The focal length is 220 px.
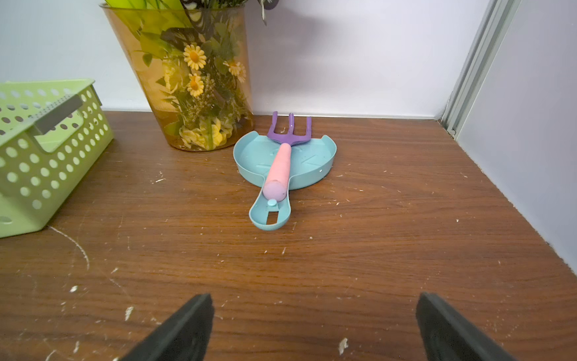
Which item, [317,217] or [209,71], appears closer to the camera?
[317,217]

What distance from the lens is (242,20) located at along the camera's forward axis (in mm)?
306

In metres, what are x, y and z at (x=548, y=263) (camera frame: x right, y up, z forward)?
(0.256, -0.076, 0.198)

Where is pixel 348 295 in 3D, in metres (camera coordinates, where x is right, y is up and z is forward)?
(0.052, -0.092, 0.186)

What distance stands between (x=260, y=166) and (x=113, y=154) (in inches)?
9.52

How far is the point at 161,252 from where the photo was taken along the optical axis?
228mm

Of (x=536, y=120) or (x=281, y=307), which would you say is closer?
(x=281, y=307)

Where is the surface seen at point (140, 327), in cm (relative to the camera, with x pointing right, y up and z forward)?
(-11.2, -10.5, 17.8)

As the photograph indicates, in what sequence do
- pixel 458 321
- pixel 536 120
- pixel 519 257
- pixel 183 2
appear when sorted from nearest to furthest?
pixel 458 321
pixel 519 257
pixel 183 2
pixel 536 120

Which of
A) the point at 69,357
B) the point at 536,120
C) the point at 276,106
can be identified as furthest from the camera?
the point at 276,106

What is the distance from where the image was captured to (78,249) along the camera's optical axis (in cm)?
23.8

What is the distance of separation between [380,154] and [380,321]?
9.64 inches

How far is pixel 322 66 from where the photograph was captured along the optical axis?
42.1cm

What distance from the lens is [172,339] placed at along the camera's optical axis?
0.232ft

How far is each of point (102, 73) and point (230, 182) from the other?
14.52 inches

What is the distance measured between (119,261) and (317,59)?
0.404 m

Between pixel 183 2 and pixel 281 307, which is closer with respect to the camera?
pixel 281 307

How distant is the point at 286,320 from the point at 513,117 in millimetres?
433

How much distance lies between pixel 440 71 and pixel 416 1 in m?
0.128

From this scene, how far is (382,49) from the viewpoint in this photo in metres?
0.397

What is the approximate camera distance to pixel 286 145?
0.312 m

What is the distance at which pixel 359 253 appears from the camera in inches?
8.54

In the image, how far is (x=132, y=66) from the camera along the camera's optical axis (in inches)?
11.93
